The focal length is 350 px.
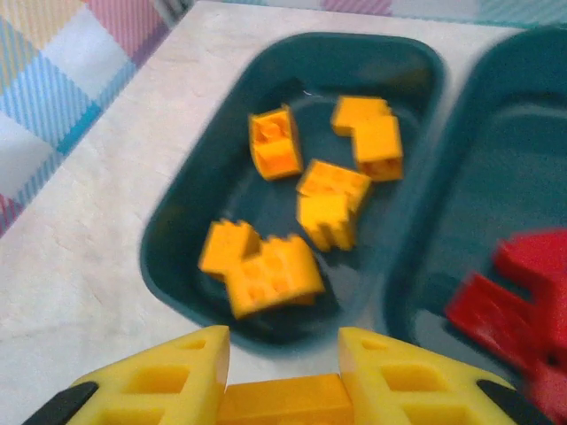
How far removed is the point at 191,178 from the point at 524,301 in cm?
23.6

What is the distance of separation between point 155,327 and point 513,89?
0.335m

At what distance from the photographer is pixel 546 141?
0.826 ft

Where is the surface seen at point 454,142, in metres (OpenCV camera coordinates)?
(0.120, -0.049, 0.236)

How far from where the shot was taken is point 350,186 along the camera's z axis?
265 millimetres

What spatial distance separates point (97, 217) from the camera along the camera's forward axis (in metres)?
0.373

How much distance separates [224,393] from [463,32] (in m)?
0.383

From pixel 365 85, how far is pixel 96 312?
31.8 centimetres

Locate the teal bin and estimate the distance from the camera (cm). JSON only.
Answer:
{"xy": [461, 159], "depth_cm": 25.7}

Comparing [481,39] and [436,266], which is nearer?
[436,266]

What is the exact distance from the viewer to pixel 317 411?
73mm

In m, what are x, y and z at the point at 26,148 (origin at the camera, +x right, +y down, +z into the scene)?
(-0.332, -0.086, 0.452)

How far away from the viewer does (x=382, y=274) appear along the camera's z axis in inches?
7.32

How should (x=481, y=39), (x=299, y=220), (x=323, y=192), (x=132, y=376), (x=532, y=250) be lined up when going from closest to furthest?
(x=132, y=376)
(x=532, y=250)
(x=323, y=192)
(x=299, y=220)
(x=481, y=39)

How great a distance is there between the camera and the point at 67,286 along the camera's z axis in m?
0.343

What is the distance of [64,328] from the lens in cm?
32.2

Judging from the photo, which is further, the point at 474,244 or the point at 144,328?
the point at 144,328

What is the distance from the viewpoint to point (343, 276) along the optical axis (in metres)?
0.259

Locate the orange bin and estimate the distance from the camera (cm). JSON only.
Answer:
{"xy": [182, 222], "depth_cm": 27.7}
